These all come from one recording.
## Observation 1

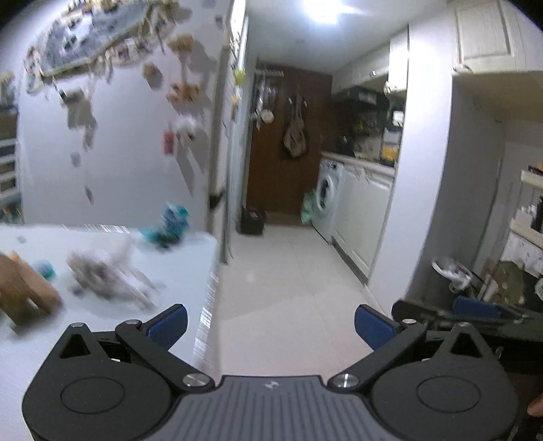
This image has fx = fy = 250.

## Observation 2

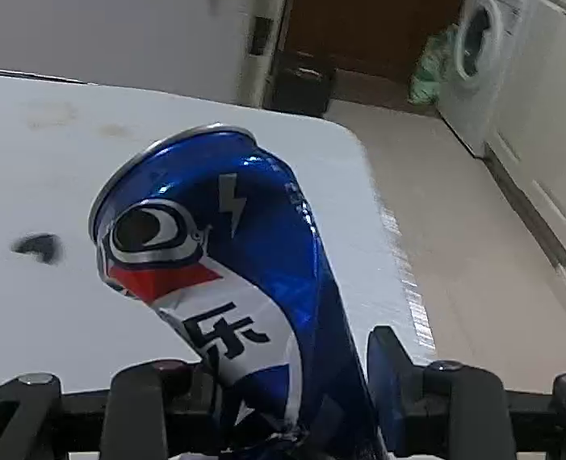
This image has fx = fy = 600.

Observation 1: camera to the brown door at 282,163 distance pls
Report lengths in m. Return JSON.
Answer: {"result_m": 3.04}
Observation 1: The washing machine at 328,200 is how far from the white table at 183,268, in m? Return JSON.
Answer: {"result_m": 2.38}
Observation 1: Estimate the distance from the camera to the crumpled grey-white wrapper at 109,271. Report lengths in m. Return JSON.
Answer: {"result_m": 0.30}
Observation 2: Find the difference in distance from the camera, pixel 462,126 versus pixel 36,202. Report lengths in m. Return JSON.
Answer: {"result_m": 2.38}
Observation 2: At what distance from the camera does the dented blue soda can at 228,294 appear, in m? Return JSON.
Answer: {"result_m": 0.12}
